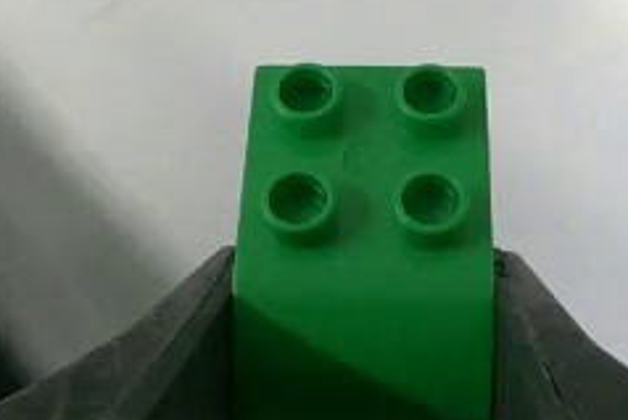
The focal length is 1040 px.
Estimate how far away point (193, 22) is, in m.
0.401
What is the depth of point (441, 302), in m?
0.127
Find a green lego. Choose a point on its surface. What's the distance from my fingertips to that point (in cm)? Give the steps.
Where the fingertips would meet: pixel (367, 276), depth ≈ 14.9 cm
Green lego: pixel (365, 268), depth ≈ 12.9 cm
Forward = object depth - fingertip depth = 12.9 - 14.9 = -2.0 cm
Right of the fingertips ≈ 0.0 cm
Down from the fingertips ≈ -0.4 cm
Total distance = sqrt(forward^2 + right^2 + down^2) = sqrt((-2.0)^2 + 0.0^2 + (-0.4)^2) = 2.0 cm
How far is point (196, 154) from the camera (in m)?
0.393
